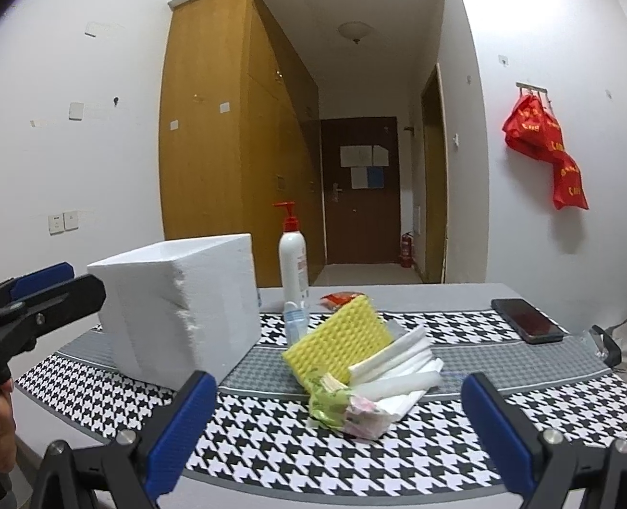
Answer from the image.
<question>Which has the larger depth value, the spot at (452, 119) or the spot at (171, 287)?</question>
<answer>the spot at (452, 119)</answer>
<question>Determine whether the spot at (361, 130) or the spot at (467, 215) is closer to the camera.</question>
<answer>the spot at (467, 215)</answer>
<question>If you stretched a string from the spot at (452, 119) straight to the spot at (361, 130), how long would it be in cm? A rough figure will do.</question>
<answer>220 cm</answer>
<question>how far apart the spot at (467, 215) and the spot at (171, 287)
(in cm) A rough figure will do.</question>
<answer>169 cm</answer>
<question>Please tell me the depth of the spot at (378, 223) as seen from the camera. (in cm) A rough figure will do.</question>
<answer>393 cm</answer>
